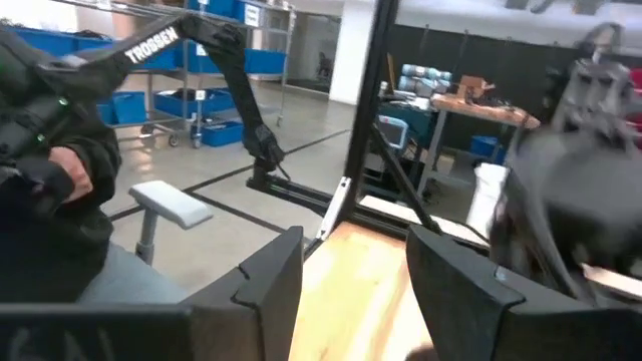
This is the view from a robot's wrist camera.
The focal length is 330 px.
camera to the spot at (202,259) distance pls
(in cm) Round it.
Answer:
Roughly 209 centimeters from the viewpoint.
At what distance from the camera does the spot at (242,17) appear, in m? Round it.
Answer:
Close to 4.25 meters.
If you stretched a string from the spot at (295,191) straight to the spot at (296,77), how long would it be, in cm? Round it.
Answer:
579 centimeters or so.
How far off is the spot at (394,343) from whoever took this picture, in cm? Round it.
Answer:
Approximately 45 centimeters.
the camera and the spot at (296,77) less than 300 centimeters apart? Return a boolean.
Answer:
false
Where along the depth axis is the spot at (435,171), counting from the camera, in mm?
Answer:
Estimated at 3053 millimeters.
